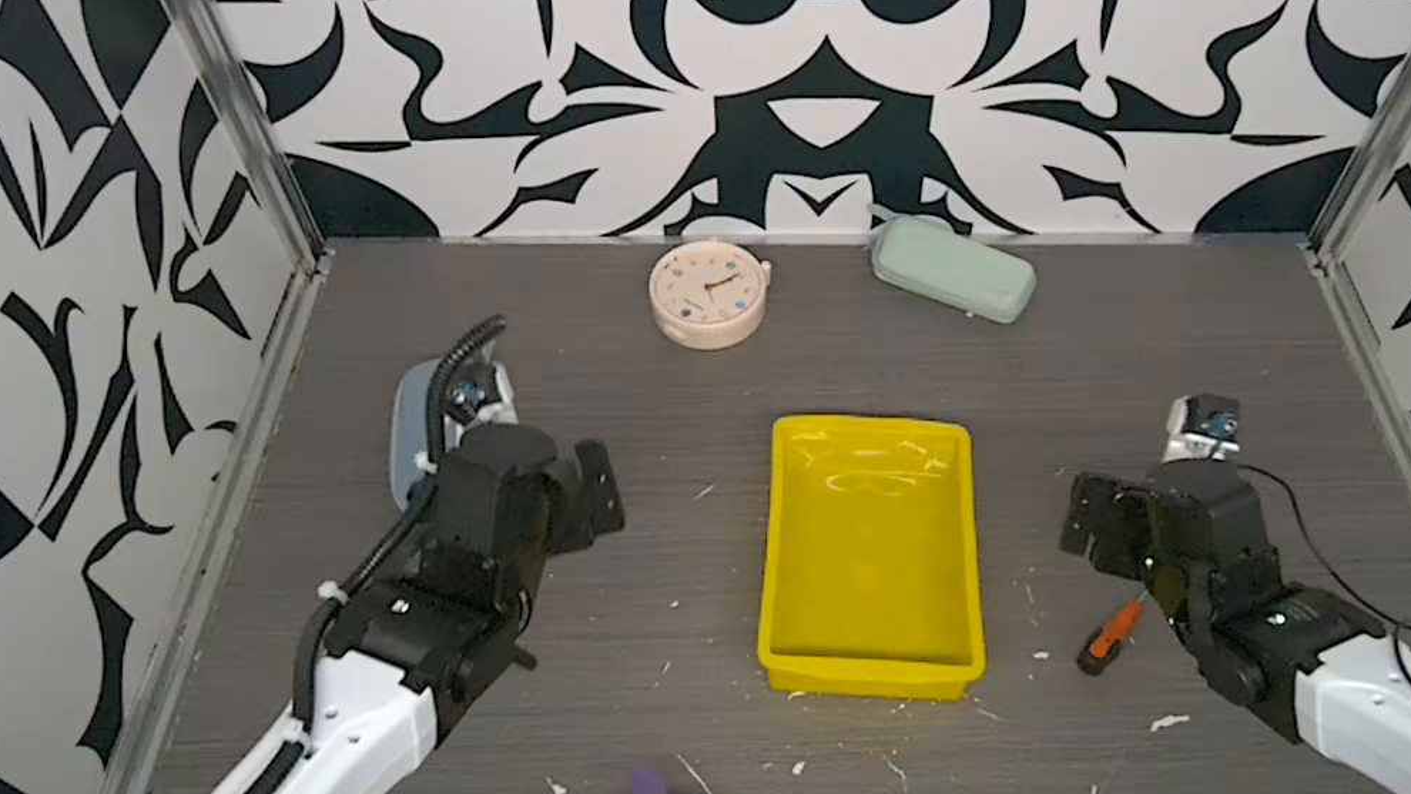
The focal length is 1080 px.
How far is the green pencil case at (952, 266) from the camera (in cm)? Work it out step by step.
Opposite edges: (870, 234), (1034, 299)
Real span ≈ 19.9 cm
Span in pixels = √((1034 − 870)² + (299 − 234)²) = 176 px
Depth = focal length × real span ÷ span in pixels = 1080 × 19.9 ÷ 176 = 122.1 cm
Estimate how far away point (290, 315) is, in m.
1.241
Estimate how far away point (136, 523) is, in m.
0.967
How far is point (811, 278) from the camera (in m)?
1.204
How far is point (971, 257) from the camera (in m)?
1.206
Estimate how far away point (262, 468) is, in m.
1.069
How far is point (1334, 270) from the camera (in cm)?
127.5
